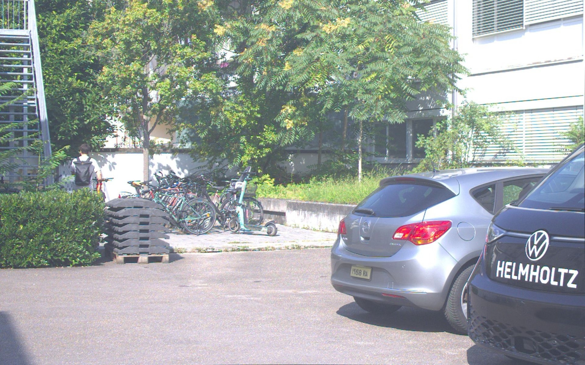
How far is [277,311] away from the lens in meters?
11.0

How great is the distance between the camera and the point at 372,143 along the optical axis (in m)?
25.8

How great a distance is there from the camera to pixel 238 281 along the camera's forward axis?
1405 cm

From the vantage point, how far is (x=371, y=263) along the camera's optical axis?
9.48m

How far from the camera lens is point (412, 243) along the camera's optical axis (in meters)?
9.17

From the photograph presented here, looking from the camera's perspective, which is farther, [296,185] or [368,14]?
[296,185]

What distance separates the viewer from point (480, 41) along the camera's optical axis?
26.0m

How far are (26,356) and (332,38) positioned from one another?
16.4 meters

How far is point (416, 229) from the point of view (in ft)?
30.0

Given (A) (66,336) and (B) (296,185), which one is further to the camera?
(B) (296,185)

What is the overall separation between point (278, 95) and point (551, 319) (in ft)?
62.7

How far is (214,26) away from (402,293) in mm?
16186

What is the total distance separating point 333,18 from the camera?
24.1m

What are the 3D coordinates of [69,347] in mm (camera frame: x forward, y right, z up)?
(8514, -1804, -1368)

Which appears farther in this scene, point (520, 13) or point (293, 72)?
point (520, 13)

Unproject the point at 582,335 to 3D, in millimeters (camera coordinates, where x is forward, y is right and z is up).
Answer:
(6547, 1831, -979)

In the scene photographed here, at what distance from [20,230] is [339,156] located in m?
12.6

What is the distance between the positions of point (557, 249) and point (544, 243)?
17cm

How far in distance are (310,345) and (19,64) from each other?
2041 cm

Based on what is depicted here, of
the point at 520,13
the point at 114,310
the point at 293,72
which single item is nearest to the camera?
the point at 114,310

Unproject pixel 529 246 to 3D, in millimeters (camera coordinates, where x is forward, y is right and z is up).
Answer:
(6964, 1594, -450)

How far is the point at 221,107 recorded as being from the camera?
1019 inches

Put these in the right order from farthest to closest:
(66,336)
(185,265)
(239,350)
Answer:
1. (185,265)
2. (66,336)
3. (239,350)
